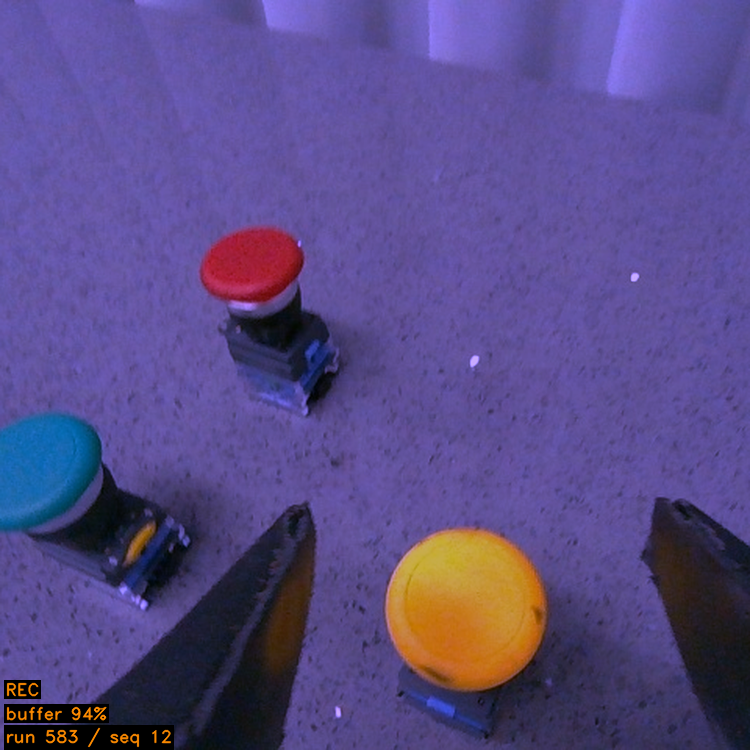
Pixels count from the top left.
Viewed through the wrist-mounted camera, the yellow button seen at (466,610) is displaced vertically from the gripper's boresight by 5.0cm down.
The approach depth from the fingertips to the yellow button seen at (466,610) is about 2.4cm.
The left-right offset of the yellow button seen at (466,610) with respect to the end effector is 0.5cm to the right.
